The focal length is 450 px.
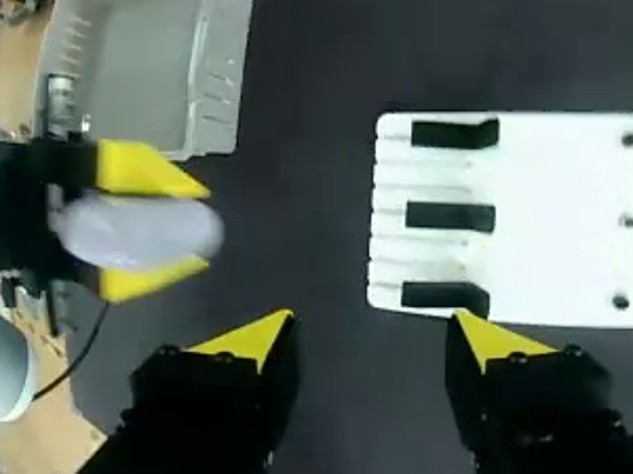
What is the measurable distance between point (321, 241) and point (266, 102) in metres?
0.14

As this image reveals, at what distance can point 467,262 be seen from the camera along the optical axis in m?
0.32

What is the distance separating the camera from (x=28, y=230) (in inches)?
7.68

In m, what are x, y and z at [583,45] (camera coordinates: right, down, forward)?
(0.202, -0.142, 0.273)

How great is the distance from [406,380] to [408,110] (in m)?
0.23

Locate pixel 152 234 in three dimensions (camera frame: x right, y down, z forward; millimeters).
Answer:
(-57, 1, 149)

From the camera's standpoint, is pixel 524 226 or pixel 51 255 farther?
pixel 524 226

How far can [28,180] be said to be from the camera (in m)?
0.19

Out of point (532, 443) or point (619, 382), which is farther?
point (619, 382)

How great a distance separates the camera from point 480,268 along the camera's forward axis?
12.61 inches

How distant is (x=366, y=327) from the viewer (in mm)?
376

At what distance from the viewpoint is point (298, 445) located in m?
0.42

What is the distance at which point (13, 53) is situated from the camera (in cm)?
223.5

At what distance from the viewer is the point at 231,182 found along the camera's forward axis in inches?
17.22

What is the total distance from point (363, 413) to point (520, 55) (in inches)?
13.15

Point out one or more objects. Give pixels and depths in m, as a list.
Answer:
- grey box (148, 47): 0.504 m

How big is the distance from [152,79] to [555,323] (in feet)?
1.64

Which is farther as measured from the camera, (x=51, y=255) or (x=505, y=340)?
(x=51, y=255)
